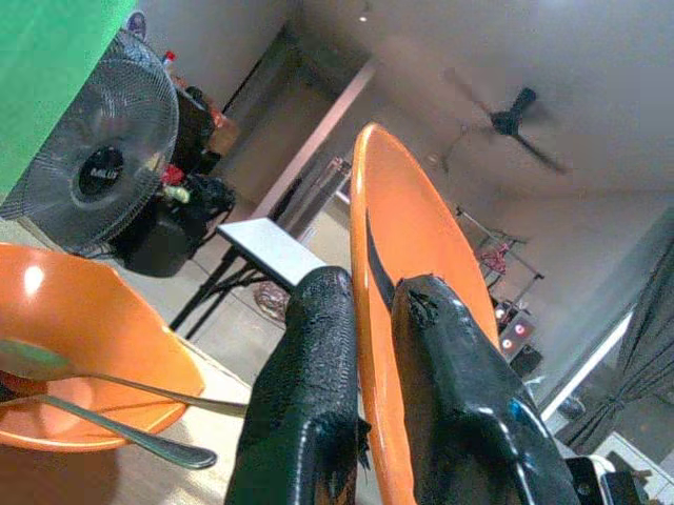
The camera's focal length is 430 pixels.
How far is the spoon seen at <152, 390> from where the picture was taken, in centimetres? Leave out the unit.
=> 29.6
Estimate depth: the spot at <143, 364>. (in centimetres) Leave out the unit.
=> 32.0
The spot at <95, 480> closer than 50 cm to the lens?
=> yes
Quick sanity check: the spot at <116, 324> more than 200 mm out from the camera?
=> yes
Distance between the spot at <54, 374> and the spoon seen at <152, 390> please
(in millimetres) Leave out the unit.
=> 65
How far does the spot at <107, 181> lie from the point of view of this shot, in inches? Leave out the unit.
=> 28.9
